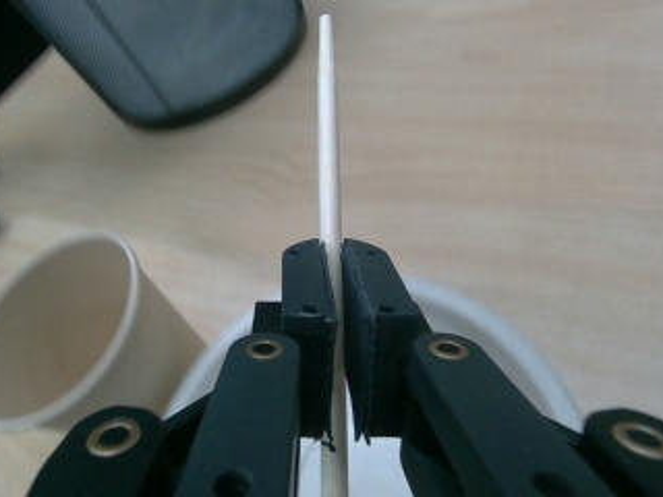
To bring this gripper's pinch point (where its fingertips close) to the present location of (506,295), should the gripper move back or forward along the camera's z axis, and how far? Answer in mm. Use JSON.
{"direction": "forward", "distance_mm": 85}

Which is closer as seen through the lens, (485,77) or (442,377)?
(442,377)

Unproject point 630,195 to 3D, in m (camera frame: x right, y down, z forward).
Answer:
(0.130, -0.023, 0.208)

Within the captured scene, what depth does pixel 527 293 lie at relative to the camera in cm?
19.6

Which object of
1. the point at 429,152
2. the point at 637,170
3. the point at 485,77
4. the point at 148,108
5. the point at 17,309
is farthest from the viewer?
the point at 148,108

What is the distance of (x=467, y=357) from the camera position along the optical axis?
0.07 m

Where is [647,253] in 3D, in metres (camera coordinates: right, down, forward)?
(0.127, 0.002, 0.191)

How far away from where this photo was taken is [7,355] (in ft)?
0.54

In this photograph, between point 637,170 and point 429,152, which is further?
point 429,152

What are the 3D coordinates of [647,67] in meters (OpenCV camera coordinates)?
(0.162, -0.094, 0.245)

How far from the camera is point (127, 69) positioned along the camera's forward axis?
29.9 centimetres

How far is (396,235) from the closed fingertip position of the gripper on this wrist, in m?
0.12

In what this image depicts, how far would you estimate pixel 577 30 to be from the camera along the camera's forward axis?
277 millimetres

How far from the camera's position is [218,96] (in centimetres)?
32.8

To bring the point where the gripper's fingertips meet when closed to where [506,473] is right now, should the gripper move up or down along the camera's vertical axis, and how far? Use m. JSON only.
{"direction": "down", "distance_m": 0.017}

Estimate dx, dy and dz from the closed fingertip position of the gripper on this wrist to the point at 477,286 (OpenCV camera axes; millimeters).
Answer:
(65, 10, 91)

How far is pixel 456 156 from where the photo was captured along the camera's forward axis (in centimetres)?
24.9

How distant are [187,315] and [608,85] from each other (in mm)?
254

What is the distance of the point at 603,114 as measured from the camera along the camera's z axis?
0.24 m

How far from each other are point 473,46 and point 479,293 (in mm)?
179

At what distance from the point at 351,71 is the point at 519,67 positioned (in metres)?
0.11

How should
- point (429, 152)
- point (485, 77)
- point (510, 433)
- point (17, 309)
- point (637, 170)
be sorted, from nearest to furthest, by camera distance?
1. point (510, 433)
2. point (17, 309)
3. point (637, 170)
4. point (429, 152)
5. point (485, 77)

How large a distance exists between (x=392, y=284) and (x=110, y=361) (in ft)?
0.32

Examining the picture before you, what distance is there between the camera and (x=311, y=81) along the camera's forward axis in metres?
0.33

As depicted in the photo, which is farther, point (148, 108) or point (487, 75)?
point (148, 108)

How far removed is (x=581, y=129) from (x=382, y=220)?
0.354 ft

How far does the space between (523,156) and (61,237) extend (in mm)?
309
